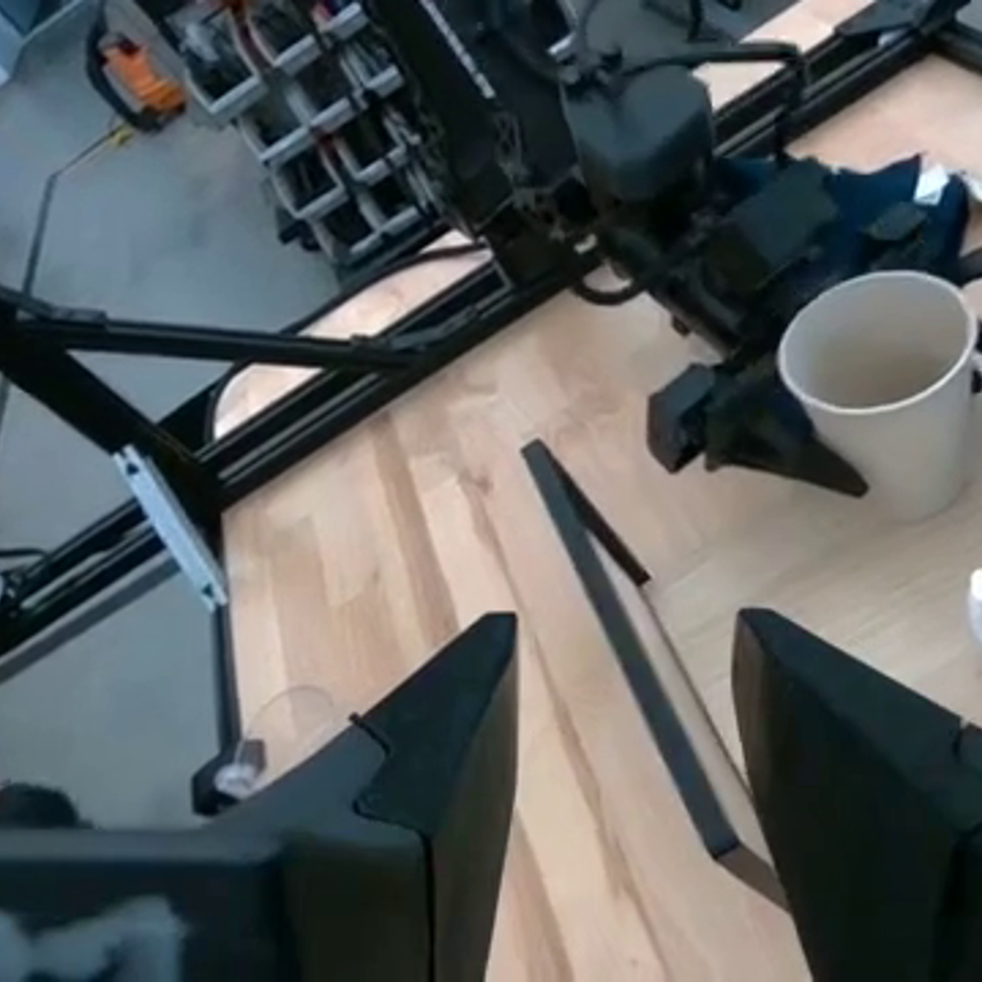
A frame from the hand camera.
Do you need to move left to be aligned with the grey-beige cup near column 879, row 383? no
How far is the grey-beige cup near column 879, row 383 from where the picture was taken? Close to 432 millimeters.
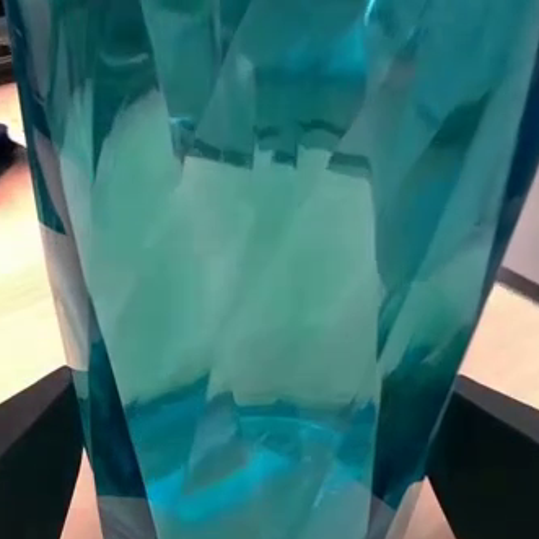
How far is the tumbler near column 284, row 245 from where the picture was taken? Close to 65 millimeters.
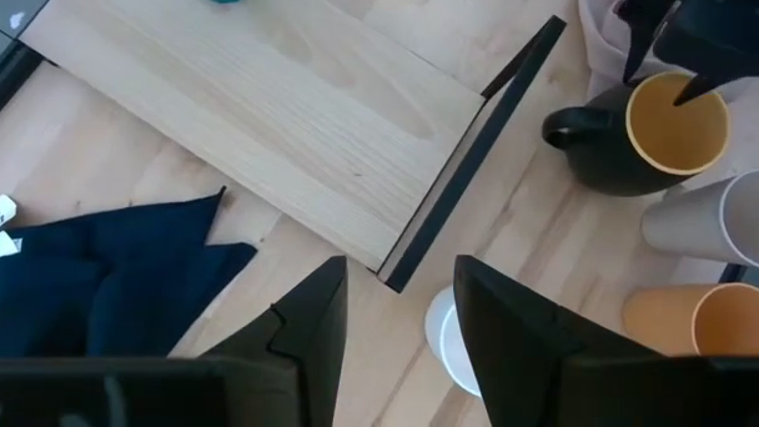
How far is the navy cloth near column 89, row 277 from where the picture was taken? Close to 366 millimeters.
